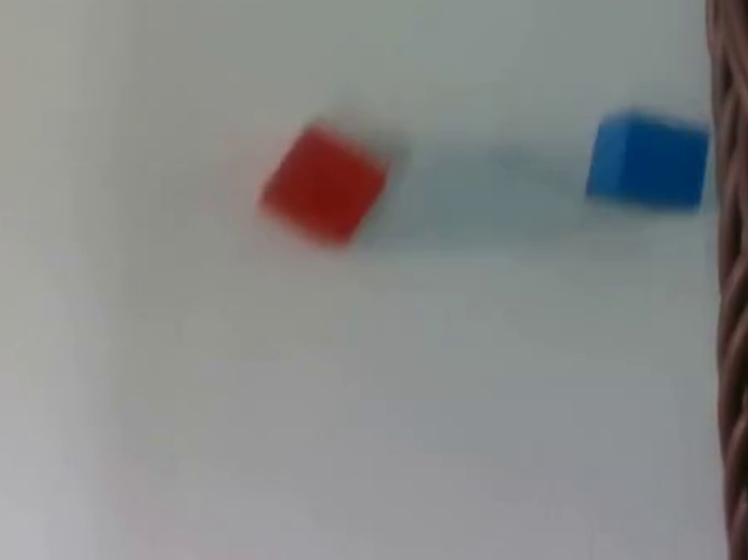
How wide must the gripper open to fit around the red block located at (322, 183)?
about 3.0 cm
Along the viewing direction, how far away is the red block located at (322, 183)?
about 29.4 cm
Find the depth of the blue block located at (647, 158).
about 32.3 cm
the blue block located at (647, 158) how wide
about 3.6 cm
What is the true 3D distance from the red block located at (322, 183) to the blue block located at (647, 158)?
about 10.3 cm
